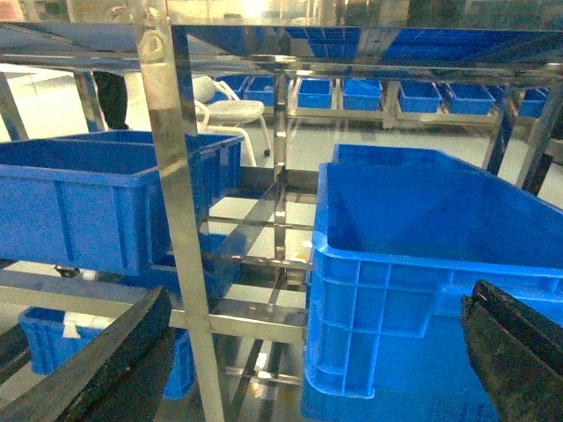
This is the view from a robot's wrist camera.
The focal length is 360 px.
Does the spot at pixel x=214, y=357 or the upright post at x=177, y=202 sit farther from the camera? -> My answer is the spot at pixel x=214, y=357.
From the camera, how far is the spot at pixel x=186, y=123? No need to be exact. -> Somewhere near 374 millimetres.
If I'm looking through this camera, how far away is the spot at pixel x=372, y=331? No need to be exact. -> Estimated at 326 millimetres.
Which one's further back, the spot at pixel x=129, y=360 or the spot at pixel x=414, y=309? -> Farther: the spot at pixel x=414, y=309
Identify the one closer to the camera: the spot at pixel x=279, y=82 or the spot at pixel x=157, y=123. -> The nearer one is the spot at pixel x=157, y=123.
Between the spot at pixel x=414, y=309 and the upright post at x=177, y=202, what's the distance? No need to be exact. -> 279 millimetres or so.
